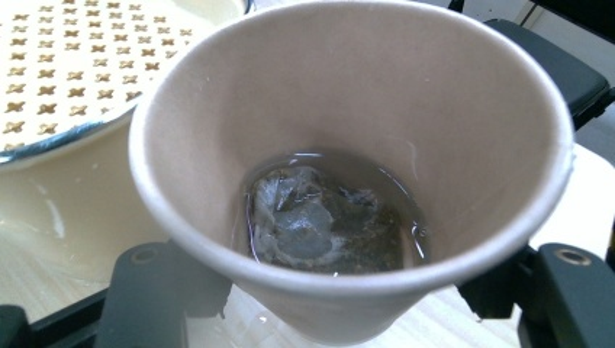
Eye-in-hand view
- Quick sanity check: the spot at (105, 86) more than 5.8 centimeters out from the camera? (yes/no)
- Yes.
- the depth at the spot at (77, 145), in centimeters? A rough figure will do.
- In camera coordinates, the spot at (77, 145) has a depth of 9 centimeters.
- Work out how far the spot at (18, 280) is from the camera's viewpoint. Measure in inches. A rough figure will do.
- The estimated depth of the spot at (18, 280) from the camera is 7 inches.
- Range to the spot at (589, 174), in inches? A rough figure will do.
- The estimated depth of the spot at (589, 174) from the camera is 11 inches.
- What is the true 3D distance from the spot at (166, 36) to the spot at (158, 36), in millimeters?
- In the real scene, the spot at (166, 36) and the spot at (158, 36) are separated by 3 millimeters, point to point.
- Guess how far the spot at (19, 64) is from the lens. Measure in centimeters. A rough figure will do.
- Looking through the camera, the spot at (19, 64) is about 14 centimeters away.
